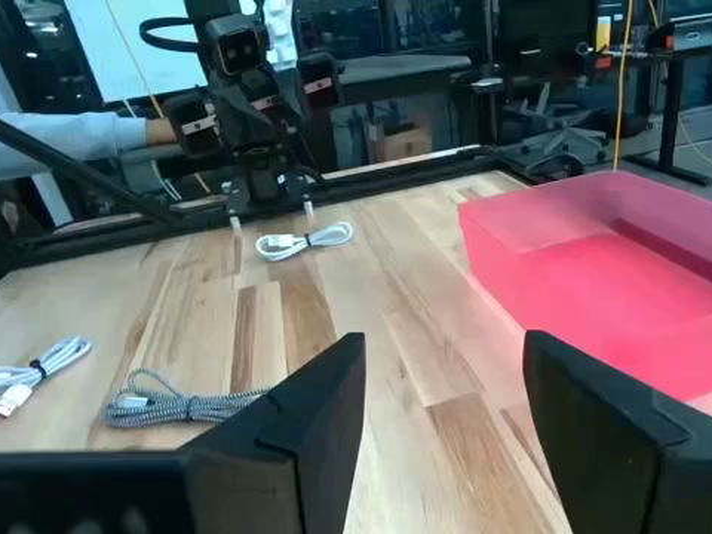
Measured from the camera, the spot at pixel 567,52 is 2.245 meters away.
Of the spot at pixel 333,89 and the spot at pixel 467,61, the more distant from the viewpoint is the spot at pixel 467,61.
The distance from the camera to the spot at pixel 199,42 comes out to 0.557 meters.
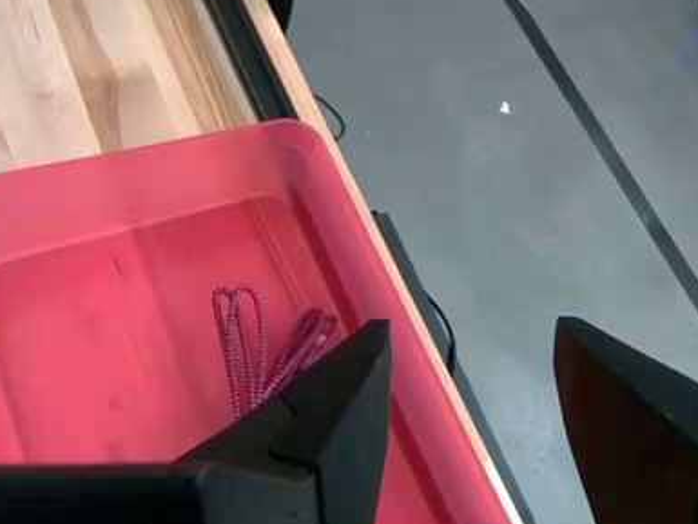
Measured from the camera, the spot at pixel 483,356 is 1.356 meters away.
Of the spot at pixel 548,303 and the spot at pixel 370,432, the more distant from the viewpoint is the spot at pixel 548,303.
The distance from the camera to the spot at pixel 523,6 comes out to 1.917 meters.
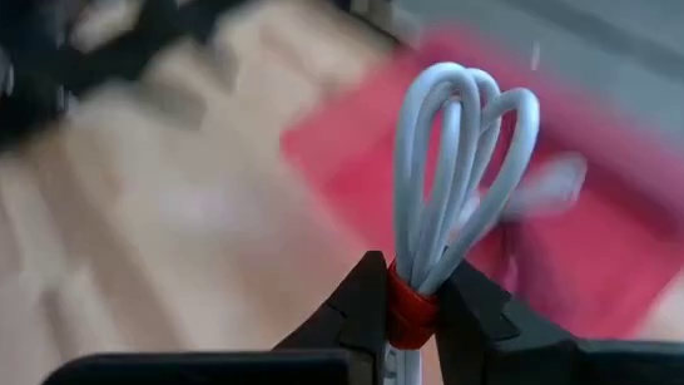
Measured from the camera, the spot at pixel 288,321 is 0.301 meters away.
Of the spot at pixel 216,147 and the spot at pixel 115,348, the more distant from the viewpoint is the spot at pixel 216,147.
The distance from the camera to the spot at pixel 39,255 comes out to 0.376 meters.
